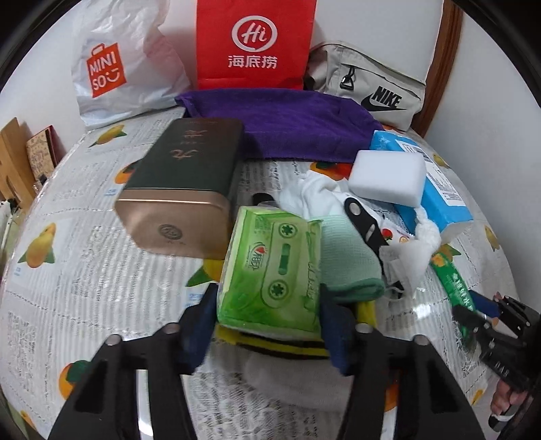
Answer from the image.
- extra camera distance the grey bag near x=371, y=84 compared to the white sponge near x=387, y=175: 15.7 cm
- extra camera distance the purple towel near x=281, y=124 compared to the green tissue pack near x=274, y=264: 19.6 cm
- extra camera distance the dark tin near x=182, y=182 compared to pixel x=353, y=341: 4.6 cm
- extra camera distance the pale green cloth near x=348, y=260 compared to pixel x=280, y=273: 2.5 cm
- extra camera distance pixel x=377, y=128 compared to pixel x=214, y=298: 20.4 cm
